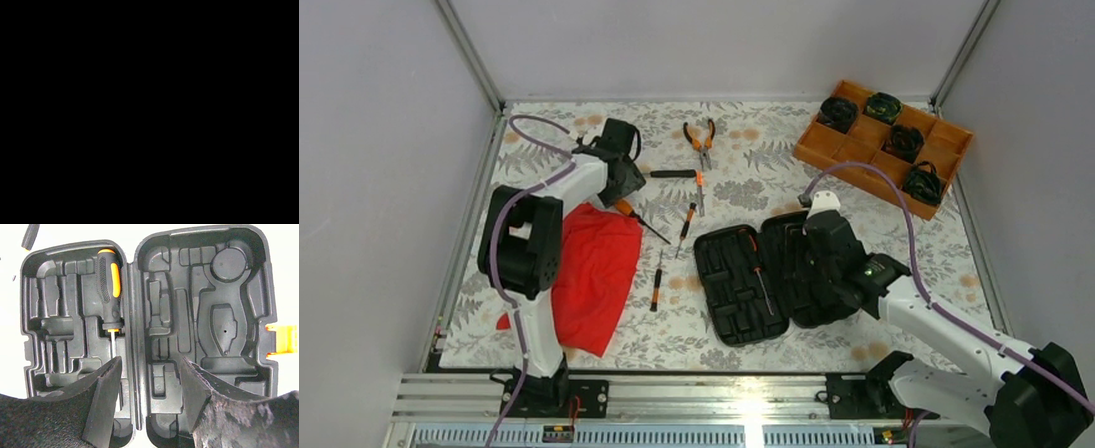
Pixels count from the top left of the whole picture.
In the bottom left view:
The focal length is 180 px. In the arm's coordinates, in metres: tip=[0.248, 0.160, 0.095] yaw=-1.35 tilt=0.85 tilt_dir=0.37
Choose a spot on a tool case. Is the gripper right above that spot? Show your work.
Tool case: pixel (201, 294)
Where the gripper would land: (162, 350)
Gap right in the image ≈ 0.047 m
Gap up in the image ≈ 0.068 m
Image right, in the arm's axes = (cos(yaw), sin(yaw)) = (cos(-1.35), sin(-1.35)) = (0.219, -0.976)
Image up, in the arm's axes = (-sin(yaw), cos(yaw)) = (0.976, 0.219)
Move = gap right × image right + gap up × image up = 0.047 × (0.219, -0.976) + 0.068 × (0.976, 0.219) = (0.077, -0.031) m
Goal = tip + move = (0.248, 0.160) + (0.077, -0.031) = (0.325, 0.129) m
Distance to move = √(0.077² + (-0.031)²) = 0.083 m
Lined up (within 0.02 m)? 0.083 ≥ 0.02, so no
